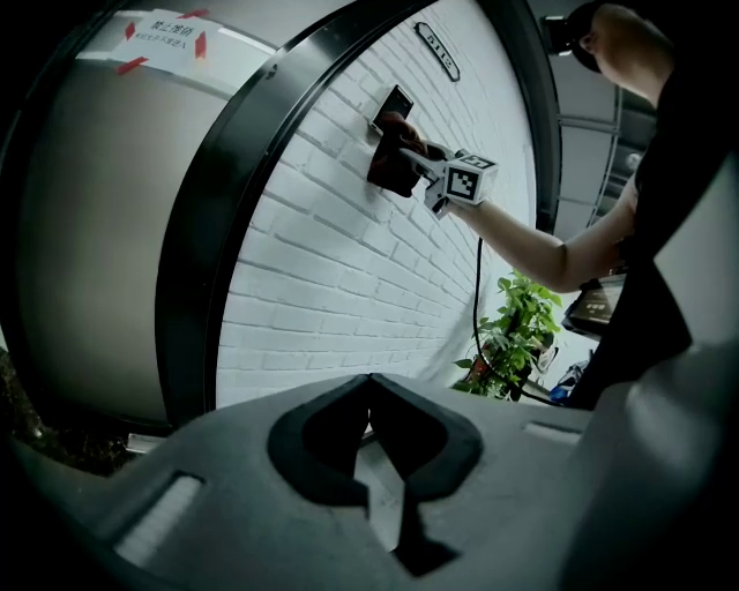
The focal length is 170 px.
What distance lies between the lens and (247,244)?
26.5 centimetres

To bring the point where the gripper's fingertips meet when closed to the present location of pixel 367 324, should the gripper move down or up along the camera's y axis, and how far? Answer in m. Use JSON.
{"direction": "down", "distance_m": 0.043}

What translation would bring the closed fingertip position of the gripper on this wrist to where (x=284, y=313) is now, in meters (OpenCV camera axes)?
(-0.195, -0.011, 0.248)

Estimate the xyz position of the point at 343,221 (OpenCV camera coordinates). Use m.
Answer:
(-0.058, -0.160, 0.362)

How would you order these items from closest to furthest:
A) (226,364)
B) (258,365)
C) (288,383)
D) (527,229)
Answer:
(527,229), (226,364), (258,365), (288,383)

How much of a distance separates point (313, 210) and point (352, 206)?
0.091 metres

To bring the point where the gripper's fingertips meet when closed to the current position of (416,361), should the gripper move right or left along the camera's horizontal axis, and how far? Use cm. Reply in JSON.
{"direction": "right", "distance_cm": 24.1}

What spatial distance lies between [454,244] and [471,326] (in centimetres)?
97.8

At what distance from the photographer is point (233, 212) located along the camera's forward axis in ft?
0.669

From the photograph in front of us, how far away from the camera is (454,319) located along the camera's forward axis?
998 mm

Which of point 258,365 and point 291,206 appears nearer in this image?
point 291,206

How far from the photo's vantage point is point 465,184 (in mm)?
246

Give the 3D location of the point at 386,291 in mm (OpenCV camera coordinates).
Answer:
(49, -8, 531)

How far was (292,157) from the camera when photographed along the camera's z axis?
25.0 centimetres

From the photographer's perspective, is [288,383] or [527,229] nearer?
[527,229]

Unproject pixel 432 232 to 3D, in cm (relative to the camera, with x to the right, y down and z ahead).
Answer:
(21.5, -21.3, 56.4)

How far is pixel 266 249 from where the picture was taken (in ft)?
0.949

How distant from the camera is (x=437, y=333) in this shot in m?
0.908

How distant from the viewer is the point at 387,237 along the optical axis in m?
0.452

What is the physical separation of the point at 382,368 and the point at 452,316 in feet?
1.742

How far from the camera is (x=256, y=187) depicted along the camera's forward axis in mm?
222

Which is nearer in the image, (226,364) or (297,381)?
(226,364)

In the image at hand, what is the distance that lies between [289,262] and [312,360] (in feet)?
0.923

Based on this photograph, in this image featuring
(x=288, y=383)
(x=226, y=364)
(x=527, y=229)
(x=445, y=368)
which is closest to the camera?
(x=527, y=229)

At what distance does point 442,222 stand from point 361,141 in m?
0.396

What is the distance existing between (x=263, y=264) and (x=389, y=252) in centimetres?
31.9

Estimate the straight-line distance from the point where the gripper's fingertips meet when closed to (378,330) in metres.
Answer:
0.477
